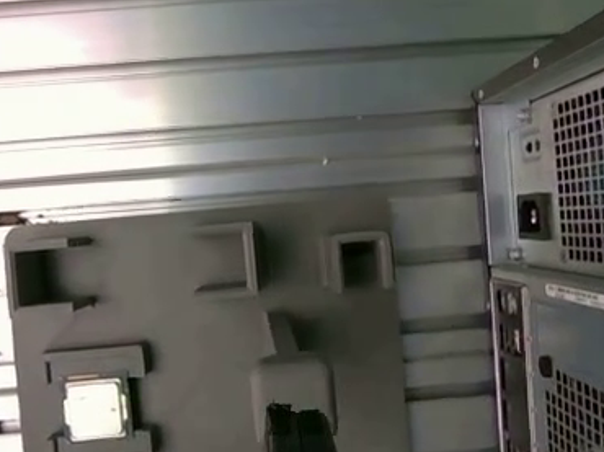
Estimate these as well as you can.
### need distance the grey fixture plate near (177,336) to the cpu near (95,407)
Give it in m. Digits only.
0.058

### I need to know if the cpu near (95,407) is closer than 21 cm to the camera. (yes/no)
No.

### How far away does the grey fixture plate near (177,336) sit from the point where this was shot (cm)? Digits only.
36.2

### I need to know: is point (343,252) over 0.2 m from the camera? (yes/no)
Yes.

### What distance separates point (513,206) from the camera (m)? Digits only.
0.366

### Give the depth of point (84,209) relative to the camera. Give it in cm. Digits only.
36.6

